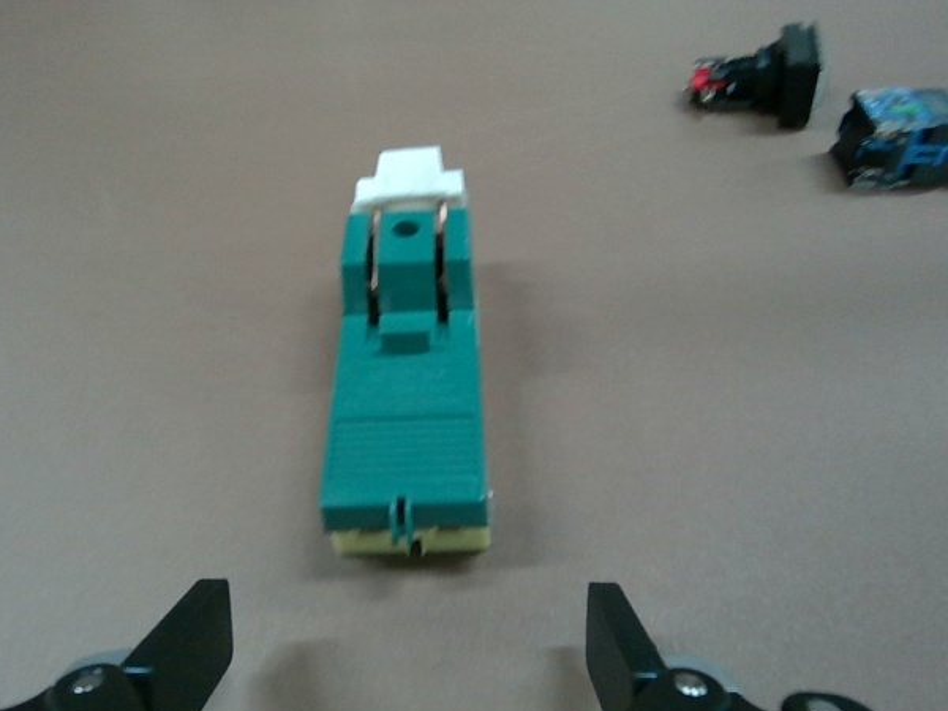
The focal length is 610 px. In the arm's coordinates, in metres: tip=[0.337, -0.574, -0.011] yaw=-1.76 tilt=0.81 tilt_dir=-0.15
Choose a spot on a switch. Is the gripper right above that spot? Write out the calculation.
Switch: at (406, 395)
Going straight down, the gripper lands at: (409, 618)
Gap right in the picture: about 0.001 m
Gap up in the picture: about 0.053 m
Picture right, in the arm's axes = (cos(yaw), sin(yaw)) = (cos(-1.76), sin(-1.76)) = (-0.188, -0.982)
Picture up, in the arm's axes = (-sin(yaw), cos(yaw)) = (0.982, -0.188)
Move = gap right * picture right + gap up * picture up = 0.001 * (-0.188, -0.982) + 0.053 * (0.982, -0.188) = (0.052, -0.011) m
Goal = tip + move = (0.337, -0.574) + (0.052, -0.011) = (0.389, -0.585) m
Distance to move = sqrt(0.052^2 + (-0.011)^2) = 0.053 m
Lined up (within 0.02 m)? 0.053 >= 0.02, so no
